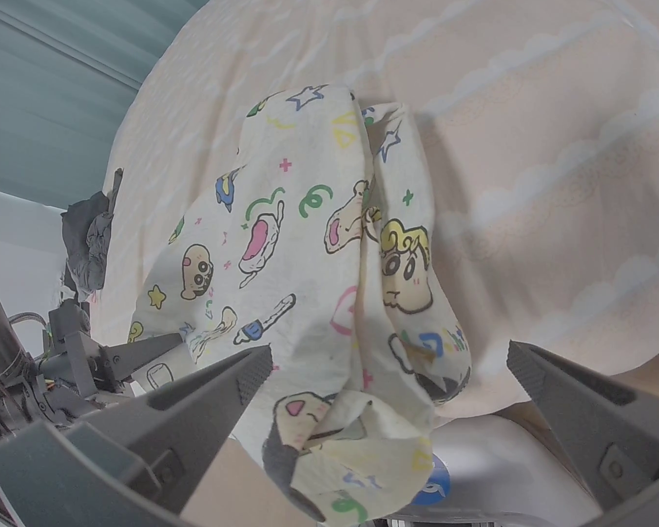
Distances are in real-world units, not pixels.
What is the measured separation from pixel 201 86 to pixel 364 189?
0.480 metres

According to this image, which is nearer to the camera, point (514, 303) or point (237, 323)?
point (514, 303)

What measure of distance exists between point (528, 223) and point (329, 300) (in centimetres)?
10.8

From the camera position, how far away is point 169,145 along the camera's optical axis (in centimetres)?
43.3

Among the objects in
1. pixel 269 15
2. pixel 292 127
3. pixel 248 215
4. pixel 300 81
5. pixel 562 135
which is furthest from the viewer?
pixel 269 15

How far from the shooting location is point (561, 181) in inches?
3.51

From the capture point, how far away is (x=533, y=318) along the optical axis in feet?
0.340

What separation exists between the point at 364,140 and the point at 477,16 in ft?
0.457

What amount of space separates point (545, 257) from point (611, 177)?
2.25 inches

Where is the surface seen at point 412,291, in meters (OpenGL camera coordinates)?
(0.035, -0.013, -0.104)

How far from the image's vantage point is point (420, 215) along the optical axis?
11.1 cm

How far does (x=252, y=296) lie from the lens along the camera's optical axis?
0.161 metres

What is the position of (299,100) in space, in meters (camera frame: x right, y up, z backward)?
(-0.023, 0.103, -0.144)

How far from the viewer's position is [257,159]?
0.162 m

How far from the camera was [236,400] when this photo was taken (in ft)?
0.263

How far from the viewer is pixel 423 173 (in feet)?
0.377

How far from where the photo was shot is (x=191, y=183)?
320 millimetres

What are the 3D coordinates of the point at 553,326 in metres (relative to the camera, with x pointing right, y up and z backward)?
(0.112, -0.038, -0.098)

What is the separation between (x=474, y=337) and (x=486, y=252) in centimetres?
4.7

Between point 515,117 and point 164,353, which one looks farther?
point 164,353

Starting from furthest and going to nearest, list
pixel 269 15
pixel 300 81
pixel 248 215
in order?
pixel 269 15
pixel 300 81
pixel 248 215

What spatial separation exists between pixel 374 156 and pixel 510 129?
8.2cm
